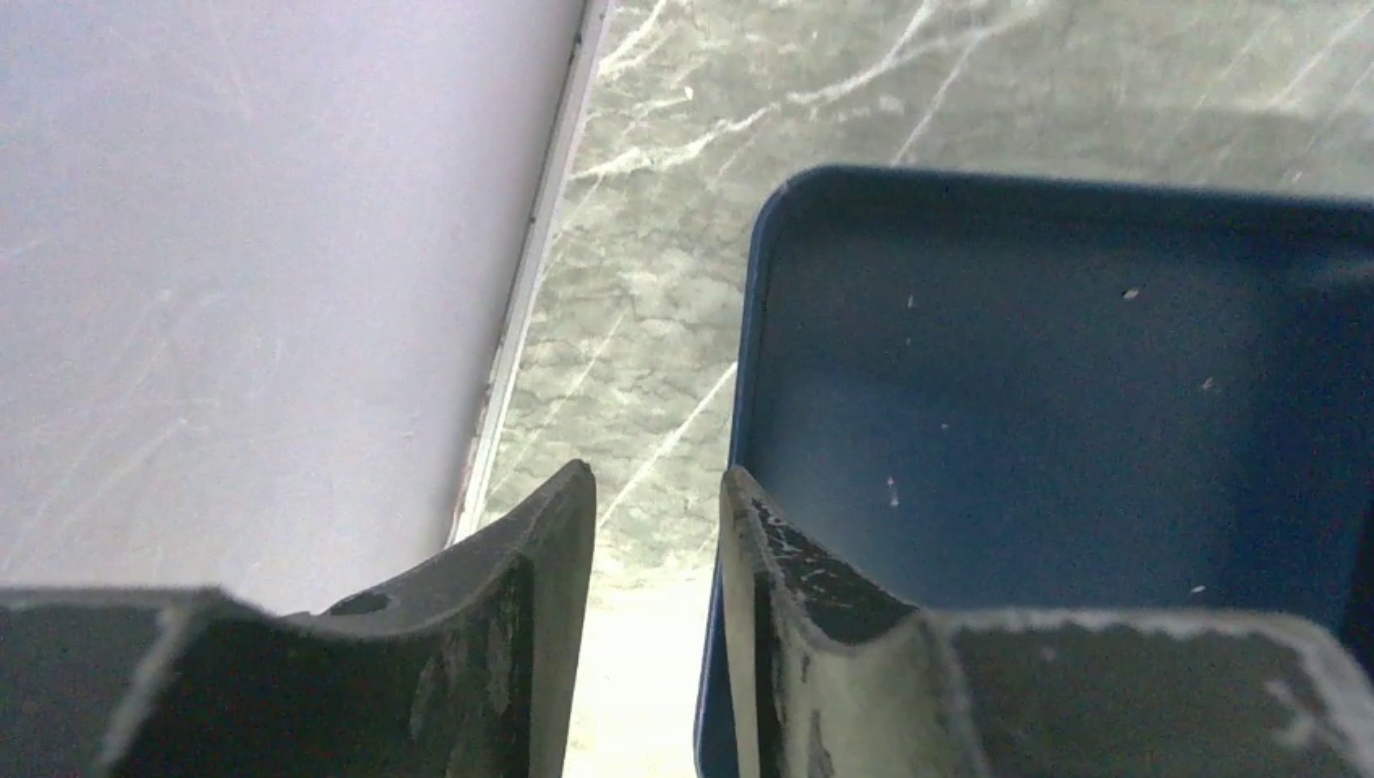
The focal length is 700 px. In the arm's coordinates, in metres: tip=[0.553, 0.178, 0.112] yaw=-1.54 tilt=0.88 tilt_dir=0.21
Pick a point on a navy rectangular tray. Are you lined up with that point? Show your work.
Navy rectangular tray: at (1057, 388)
Spot straight below the gripper: (726, 437)
Gap right in the image ≈ 0.106 m
Gap up in the image ≈ 0.018 m
Image right, in the arm's axes = (cos(yaw), sin(yaw)) = (cos(-1.54), sin(-1.54)) = (0.031, -1.000)
Image up, in the arm's axes = (-sin(yaw), cos(yaw)) = (1.000, 0.031)
Move = gap right × image right + gap up × image up = 0.106 × (0.031, -1.000) + 0.018 × (1.000, 0.031) = (0.021, -0.105) m
Goal = tip + move = (0.553, 0.178) + (0.021, -0.105) = (0.574, 0.073) m
Length of the move = √(0.021² + (-0.105)²) = 0.107 m
Lined up (within 0.02 m)? 0.107 ≥ 0.02, so no
